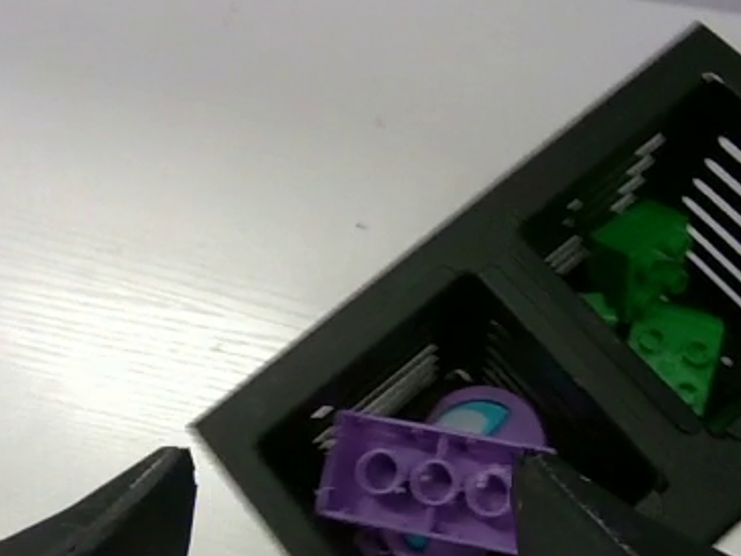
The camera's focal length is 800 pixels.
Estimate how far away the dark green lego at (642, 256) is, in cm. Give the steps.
Physical span: about 3.7 cm
Opposite edges: (595, 285), (687, 231)
Span in pixels = sqrt((687 - 595)^2 + (285 - 231)^2) = 107 px
Distance = focal length * physical span / span in pixels = 800 * 3.7 / 107 = 27.7 cm
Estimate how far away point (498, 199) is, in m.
0.222
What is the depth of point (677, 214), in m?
0.284
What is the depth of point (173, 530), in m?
0.138
